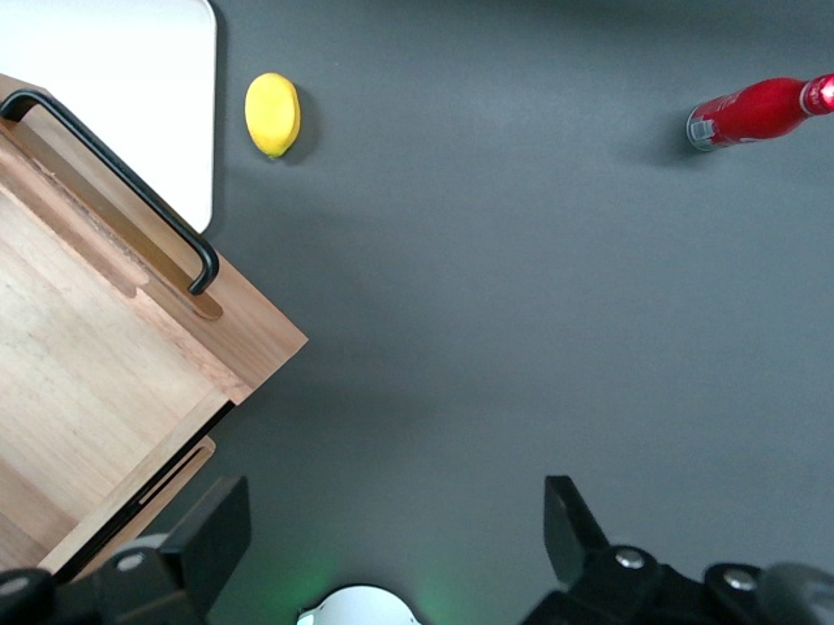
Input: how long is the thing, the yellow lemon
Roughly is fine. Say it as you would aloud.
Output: eight centimetres
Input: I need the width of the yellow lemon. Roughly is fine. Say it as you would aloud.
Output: six centimetres
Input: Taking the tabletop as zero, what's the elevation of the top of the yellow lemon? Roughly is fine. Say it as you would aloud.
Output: four centimetres
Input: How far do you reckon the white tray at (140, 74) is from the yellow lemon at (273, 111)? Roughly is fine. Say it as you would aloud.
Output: seventeen centimetres
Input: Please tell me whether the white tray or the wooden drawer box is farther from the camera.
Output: the white tray
